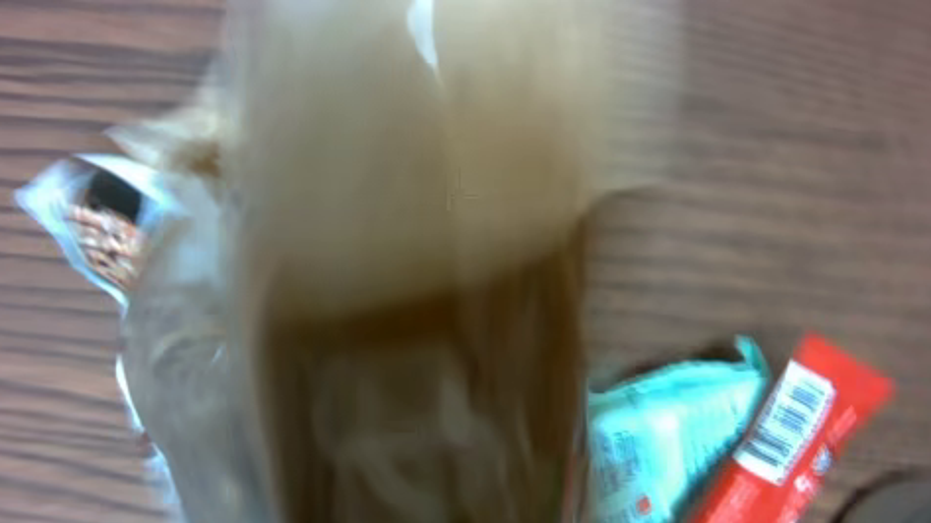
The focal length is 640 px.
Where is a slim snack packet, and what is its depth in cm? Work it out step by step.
Pixel: (829, 392)
Opposite edges: (725, 467), (799, 516)
Apparent size = sqrt((799 - 725)^2 + (516 - 467)^2) = 89 px
True size ≈ 2.9 cm
Depth = focal length * true size / apparent size = 640 * 2.9 / 89 = 20.9 cm
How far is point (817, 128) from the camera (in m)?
0.214
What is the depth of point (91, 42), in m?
0.187
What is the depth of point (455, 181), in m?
0.196
